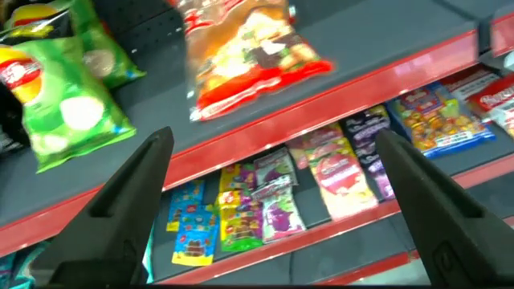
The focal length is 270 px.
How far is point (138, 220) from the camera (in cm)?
8.7
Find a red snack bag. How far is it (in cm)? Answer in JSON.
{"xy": [250, 55], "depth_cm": 30.9}
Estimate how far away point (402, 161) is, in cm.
10.1
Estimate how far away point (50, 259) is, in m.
0.064
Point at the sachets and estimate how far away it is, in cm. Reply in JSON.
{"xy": [273, 209], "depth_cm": 66.2}
